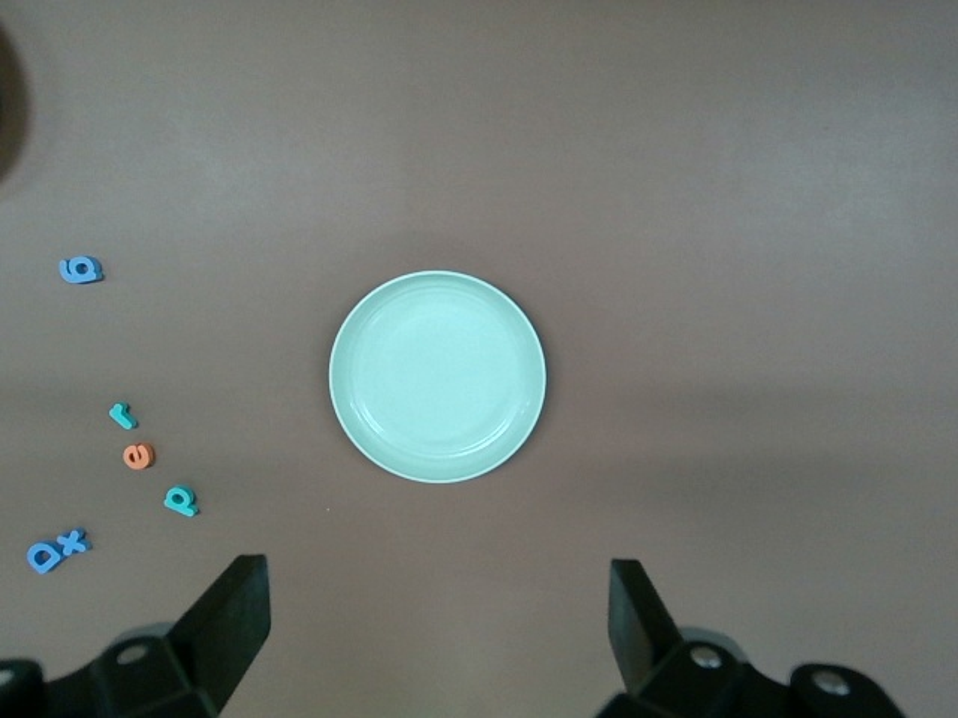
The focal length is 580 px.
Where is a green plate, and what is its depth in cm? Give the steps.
Position in the image: (437, 374)
Edges: (328, 377), (547, 377)
Apparent span = 547 - 328 = 219 px
Actual span: about 20.1 cm
Depth = focal length * actual span / apparent span = 580 * 20.1 / 219 = 53.2 cm
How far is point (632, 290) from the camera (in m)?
0.540
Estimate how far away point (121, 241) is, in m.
0.540
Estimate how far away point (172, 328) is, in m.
0.553
